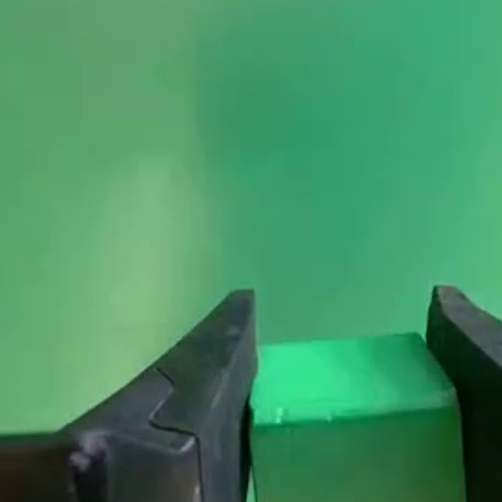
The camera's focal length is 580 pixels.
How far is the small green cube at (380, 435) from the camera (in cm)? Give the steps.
Real size ≈ 2.8 cm
Endpoints: (252, 435), (459, 435)
Apparent size = 459 − 252 = 207 px
Depth = focal length × real size ÷ apparent size = 580 × 2.8 ÷ 207 = 7.8 cm
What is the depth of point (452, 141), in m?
0.20
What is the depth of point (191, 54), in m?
0.18
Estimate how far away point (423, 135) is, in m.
0.20
